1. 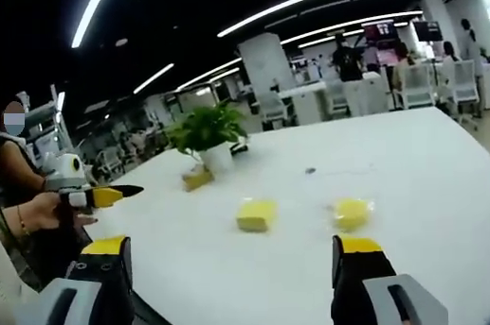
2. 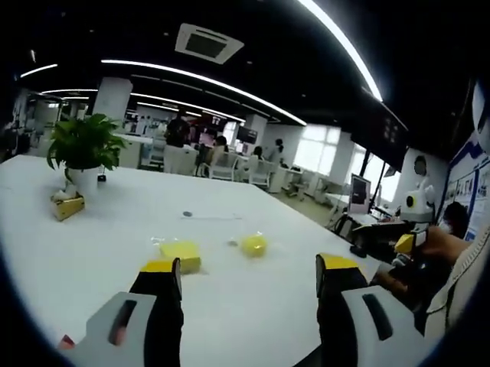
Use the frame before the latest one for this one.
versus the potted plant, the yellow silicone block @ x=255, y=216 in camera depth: closer
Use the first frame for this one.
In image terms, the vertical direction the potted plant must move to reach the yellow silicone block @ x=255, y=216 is down.
